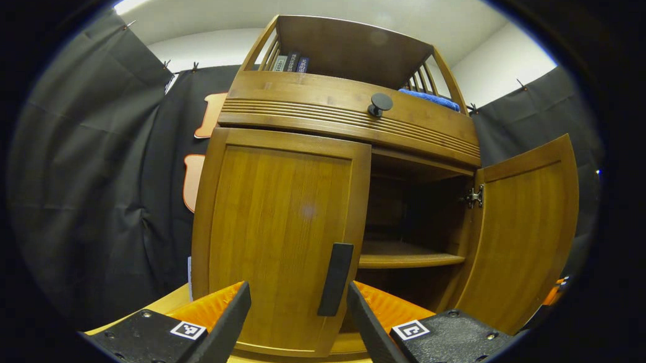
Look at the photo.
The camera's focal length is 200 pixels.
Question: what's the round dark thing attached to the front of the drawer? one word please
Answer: knob

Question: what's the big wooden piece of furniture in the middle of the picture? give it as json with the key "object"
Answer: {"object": "cabinet"}

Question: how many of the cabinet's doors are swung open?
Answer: just one

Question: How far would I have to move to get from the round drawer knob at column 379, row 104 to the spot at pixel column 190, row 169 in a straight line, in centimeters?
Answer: Roughly 83.7 cm.

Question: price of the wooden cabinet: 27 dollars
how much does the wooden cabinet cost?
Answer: the wooden cabinet costs 27 dollars.

